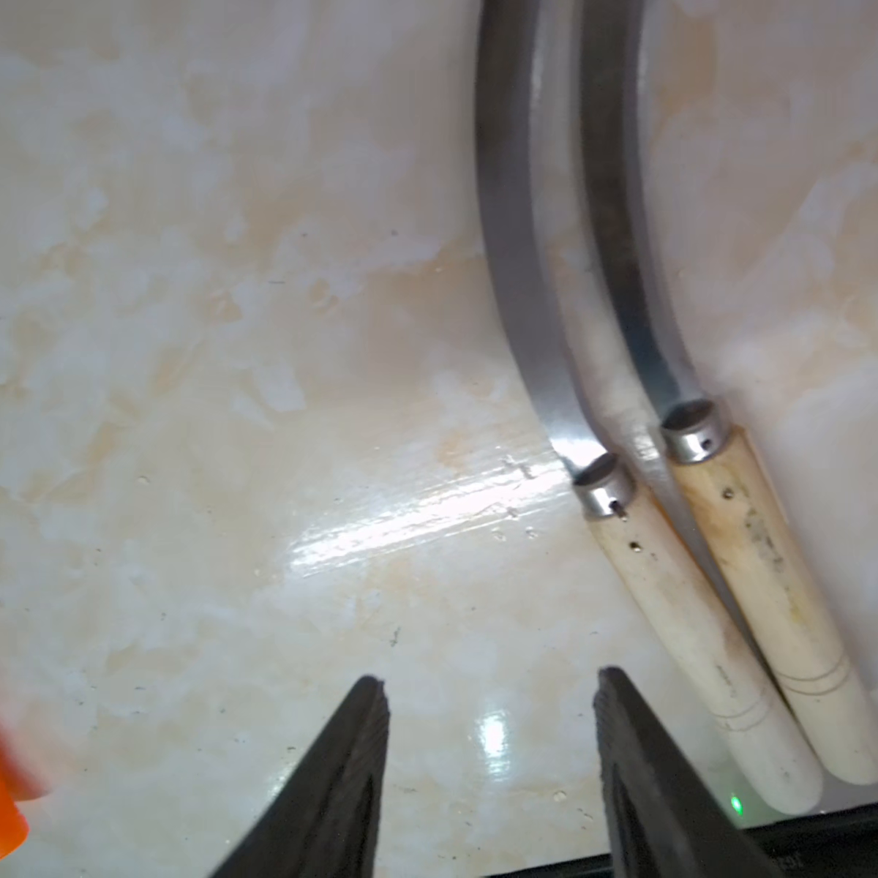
Q: Sideways, where's the grey-bladed small sickle at column 511, row 41 compared to the fingertips in mm?
A: Roughly 3 millimeters to the right.
Q: camera to the grey-bladed small sickle at column 511, row 41 distance pls
I need it in mm.
A: It's 117 millimeters away.
